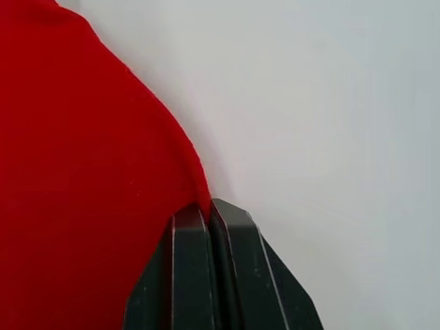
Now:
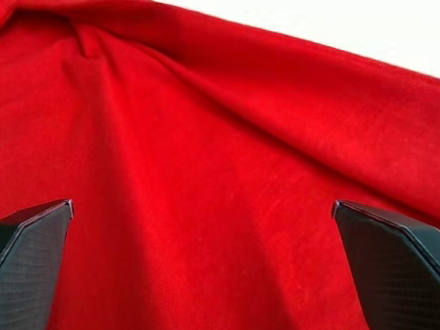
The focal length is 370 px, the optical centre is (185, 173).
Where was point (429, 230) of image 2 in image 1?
on the gripper
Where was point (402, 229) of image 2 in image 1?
on the gripper
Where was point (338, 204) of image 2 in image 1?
on the gripper
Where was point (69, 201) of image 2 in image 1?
on the gripper
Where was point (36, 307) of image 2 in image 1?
on the gripper
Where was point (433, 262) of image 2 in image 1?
on the gripper
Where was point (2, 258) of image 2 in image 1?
on the gripper
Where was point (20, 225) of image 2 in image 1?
on the gripper
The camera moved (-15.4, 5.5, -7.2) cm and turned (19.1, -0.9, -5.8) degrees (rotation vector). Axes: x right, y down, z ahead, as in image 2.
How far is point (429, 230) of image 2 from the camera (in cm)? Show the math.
Match in image 1: it moves with the camera, so can't triangulate
Estimated depth: about 7.1 cm
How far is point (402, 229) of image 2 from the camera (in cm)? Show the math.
Match in image 1: it moves with the camera, so can't triangulate
Estimated depth: about 7.1 cm
